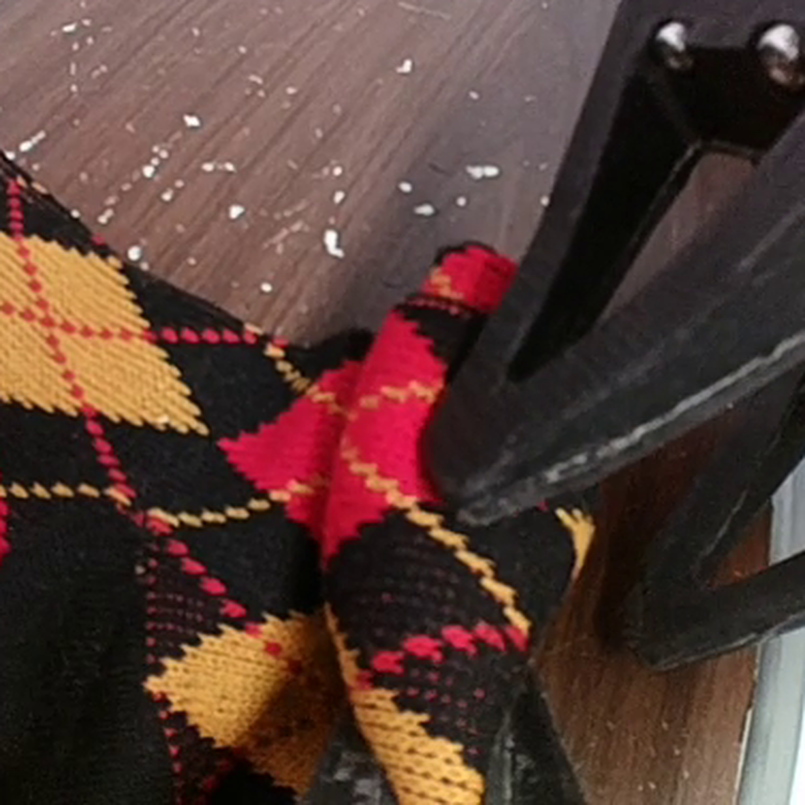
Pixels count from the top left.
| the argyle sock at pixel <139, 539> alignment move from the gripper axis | left 1.7 in, up 0.6 in |
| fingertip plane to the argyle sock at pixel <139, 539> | 0.4 in |
